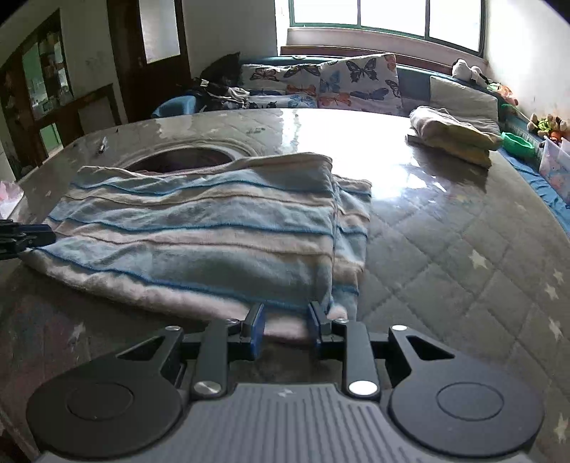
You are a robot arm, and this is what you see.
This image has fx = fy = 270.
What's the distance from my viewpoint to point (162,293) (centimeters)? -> 17.6cm or so.
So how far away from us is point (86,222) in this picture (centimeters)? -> Roughly 24.2cm.
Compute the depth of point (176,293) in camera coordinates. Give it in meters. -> About 0.177m from the camera.
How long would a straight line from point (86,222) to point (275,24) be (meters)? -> Roughly 2.126m.
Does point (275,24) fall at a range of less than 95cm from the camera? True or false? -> false
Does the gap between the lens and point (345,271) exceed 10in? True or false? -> false
